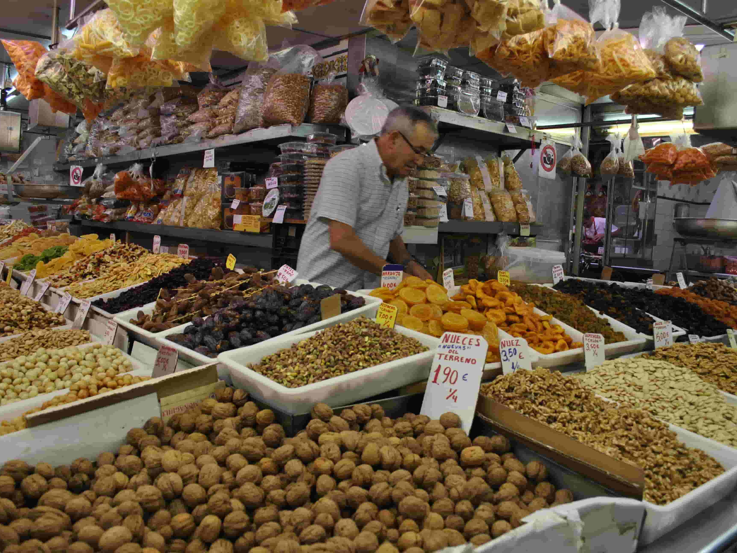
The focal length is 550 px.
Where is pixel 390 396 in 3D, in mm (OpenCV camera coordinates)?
(60, 327, 1516)

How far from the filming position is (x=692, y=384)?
5.48ft

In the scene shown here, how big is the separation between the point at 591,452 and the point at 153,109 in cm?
460

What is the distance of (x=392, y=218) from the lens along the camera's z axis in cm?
283

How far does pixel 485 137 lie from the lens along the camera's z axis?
152 inches

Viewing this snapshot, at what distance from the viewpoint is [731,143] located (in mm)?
2500

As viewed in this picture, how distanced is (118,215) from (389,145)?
3207mm

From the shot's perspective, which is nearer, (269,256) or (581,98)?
(269,256)

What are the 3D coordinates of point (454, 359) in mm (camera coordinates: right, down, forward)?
(217, 210, 1393)

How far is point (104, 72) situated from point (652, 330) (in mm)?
2620

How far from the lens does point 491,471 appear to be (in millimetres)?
1096

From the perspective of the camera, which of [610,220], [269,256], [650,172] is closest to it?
[269,256]

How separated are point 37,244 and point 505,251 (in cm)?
341

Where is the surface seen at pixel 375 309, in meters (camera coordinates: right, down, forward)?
(0.03, 0.12, 1.94)

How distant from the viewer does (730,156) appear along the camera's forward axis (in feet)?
11.6

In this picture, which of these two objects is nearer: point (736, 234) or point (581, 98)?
point (736, 234)

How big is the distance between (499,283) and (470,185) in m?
1.43

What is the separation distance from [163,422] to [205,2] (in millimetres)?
1060

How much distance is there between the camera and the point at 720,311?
111 inches

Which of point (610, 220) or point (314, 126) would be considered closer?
point (314, 126)

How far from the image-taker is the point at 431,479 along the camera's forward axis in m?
1.04

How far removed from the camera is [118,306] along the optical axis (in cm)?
240

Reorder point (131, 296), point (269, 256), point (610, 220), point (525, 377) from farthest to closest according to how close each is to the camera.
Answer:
1. point (610, 220)
2. point (269, 256)
3. point (131, 296)
4. point (525, 377)
